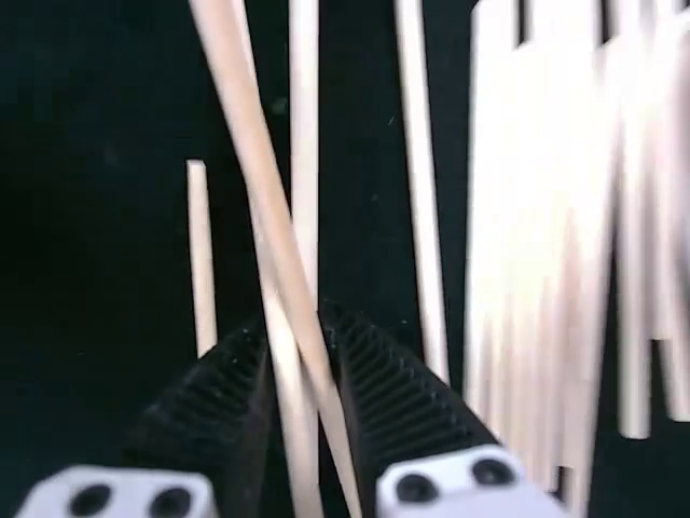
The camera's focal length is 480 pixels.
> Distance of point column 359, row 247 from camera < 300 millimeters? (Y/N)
Y
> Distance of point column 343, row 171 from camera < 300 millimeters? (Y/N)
Y
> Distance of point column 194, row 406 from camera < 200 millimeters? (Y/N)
Y
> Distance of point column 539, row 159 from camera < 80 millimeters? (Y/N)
N
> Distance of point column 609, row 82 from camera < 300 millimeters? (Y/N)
Y
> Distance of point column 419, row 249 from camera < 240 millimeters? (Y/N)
Y
